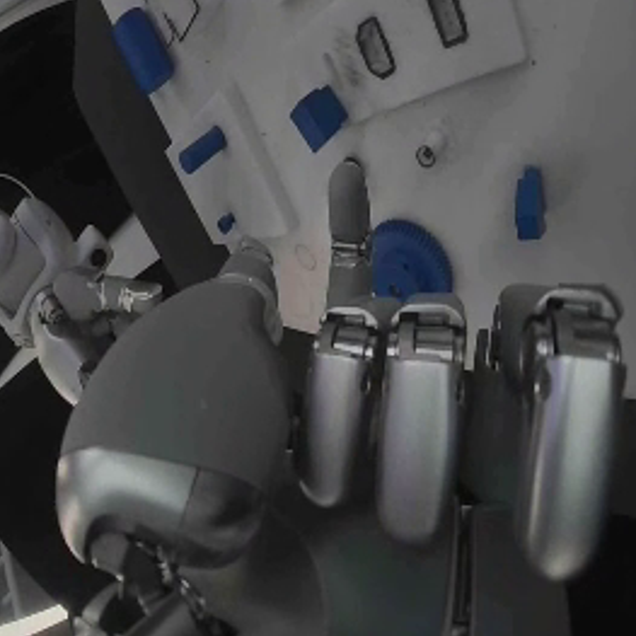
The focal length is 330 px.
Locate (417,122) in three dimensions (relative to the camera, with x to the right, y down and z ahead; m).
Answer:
(0.049, -0.073, 0.143)

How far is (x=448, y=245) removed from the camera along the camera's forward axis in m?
0.17

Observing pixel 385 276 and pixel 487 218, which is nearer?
pixel 487 218

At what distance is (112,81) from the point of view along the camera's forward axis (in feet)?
1.10

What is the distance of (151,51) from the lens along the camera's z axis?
212mm

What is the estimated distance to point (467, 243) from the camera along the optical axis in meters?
0.16

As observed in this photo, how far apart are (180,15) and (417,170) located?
0.17 m

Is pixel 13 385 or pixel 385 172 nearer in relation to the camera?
pixel 385 172

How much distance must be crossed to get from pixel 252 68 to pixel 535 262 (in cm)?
19.0

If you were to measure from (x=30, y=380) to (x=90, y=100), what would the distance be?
108.6 cm

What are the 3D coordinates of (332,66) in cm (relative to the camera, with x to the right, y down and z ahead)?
(0.9, -9.9, 14.4)

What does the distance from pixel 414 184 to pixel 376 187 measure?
1.02 inches

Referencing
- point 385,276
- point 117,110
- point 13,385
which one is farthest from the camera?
point 13,385

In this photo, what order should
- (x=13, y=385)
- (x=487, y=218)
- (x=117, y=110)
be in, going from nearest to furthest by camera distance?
(x=487, y=218)
(x=117, y=110)
(x=13, y=385)

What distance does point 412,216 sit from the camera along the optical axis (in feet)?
0.59

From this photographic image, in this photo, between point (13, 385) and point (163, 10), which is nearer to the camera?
point (163, 10)

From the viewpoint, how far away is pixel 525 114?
0.11 meters

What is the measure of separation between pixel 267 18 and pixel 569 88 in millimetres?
156

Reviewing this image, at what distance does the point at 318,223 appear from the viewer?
0.786ft

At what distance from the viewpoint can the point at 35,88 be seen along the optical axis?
3.419 ft

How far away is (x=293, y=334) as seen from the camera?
1.239 ft

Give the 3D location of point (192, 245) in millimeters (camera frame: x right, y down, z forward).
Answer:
(-184, -84, 456)

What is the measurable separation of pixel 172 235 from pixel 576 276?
512 millimetres
